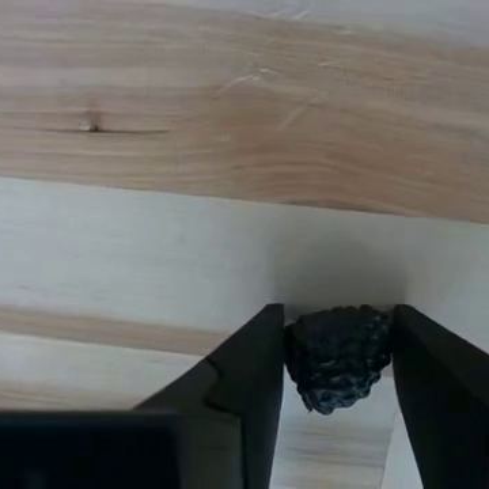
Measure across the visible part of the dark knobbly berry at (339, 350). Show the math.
Physical size ≈ 2.3 cm
Opposite edges: (336, 307), (345, 407)
Size in pixels = √((345 − 336)² + (407 − 307)²) = 100 px
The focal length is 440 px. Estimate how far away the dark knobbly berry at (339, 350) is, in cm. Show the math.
Depth = focal length × physical size / size in pixels = 440 × 2.3 / 100 = 10.1 cm
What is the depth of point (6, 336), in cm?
11.9
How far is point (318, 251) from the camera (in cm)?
10.6
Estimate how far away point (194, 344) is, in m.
0.117
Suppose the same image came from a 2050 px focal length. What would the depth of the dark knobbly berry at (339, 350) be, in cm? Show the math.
Depth = focal length × physical size / size in pixels = 2050 × 2.3 / 100 = 47.1 cm
